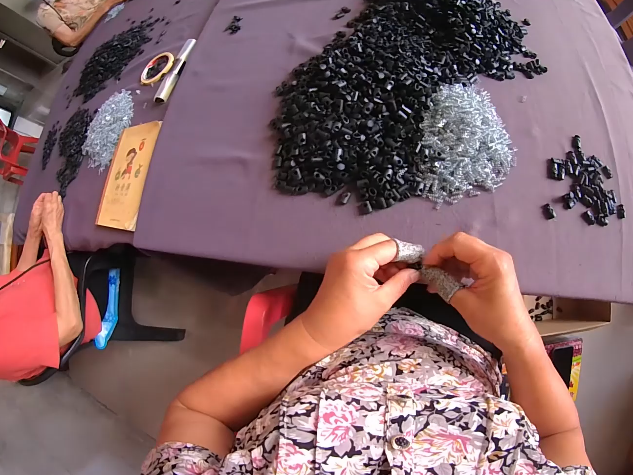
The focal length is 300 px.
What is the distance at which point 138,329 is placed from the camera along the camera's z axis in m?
0.863

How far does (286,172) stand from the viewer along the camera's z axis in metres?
0.382

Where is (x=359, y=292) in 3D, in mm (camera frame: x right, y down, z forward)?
(37, 48, 256)

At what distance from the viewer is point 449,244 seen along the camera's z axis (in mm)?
254

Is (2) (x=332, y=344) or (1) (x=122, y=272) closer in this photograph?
(2) (x=332, y=344)

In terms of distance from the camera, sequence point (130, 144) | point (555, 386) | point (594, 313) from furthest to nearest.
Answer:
point (594, 313) > point (130, 144) > point (555, 386)

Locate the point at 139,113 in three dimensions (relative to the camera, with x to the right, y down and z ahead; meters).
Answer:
(-0.399, -0.283, 0.544)

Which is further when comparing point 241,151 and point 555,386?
point 241,151

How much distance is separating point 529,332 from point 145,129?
2.220 feet

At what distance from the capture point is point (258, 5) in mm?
476

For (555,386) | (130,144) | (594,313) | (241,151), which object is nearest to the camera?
(555,386)

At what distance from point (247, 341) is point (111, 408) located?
119.5 cm

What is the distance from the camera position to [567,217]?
0.962 feet

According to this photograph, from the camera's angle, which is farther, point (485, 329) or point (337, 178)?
point (337, 178)

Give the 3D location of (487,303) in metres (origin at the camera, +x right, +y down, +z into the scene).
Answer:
(0.148, 0.056, 0.225)

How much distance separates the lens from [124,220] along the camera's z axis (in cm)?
46.9

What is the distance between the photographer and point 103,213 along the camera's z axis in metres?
0.496

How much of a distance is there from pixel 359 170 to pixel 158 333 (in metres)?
0.985

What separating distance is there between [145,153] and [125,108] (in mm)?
191

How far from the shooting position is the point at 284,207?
378 mm

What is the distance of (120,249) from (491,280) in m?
0.825

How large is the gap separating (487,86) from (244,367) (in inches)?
19.05

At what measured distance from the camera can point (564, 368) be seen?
1.879 feet
